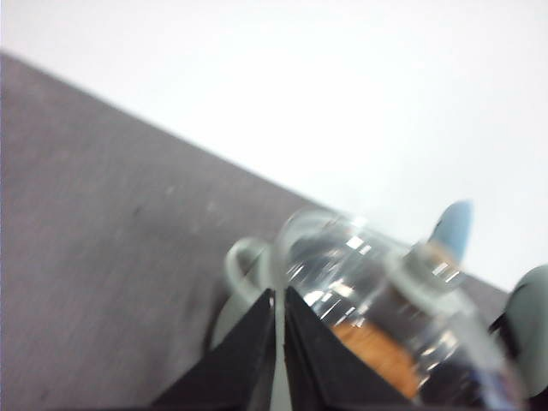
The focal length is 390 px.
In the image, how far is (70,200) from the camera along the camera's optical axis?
0.441 meters

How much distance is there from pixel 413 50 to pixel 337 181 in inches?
11.23

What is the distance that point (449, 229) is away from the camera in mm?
547

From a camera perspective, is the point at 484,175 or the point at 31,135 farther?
the point at 484,175

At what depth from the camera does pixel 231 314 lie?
33.9cm

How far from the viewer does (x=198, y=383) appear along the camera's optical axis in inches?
3.03

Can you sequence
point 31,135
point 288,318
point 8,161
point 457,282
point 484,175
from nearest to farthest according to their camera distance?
point 288,318
point 457,282
point 8,161
point 31,135
point 484,175

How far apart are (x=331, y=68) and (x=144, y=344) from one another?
554 mm

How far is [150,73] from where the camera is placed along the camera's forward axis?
0.677m

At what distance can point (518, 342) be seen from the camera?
572 mm

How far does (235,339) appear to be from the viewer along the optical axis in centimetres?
9.3

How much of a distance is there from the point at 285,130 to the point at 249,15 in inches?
8.25

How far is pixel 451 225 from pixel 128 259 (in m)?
0.423

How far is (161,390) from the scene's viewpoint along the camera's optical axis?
0.314 metres

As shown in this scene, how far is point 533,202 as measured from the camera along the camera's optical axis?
2.952 feet

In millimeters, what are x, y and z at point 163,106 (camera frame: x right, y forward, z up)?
(-222, 710, 179)

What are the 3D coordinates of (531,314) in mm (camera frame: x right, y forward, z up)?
(356, 566, -159)

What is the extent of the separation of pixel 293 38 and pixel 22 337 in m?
0.576

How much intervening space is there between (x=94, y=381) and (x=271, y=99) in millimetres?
551

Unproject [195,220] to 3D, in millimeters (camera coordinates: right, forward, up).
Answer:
(-124, 539, -22)

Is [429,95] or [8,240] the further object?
[429,95]

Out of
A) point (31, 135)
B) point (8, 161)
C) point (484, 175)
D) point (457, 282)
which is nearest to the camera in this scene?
point (457, 282)

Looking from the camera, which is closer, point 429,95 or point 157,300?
point 157,300
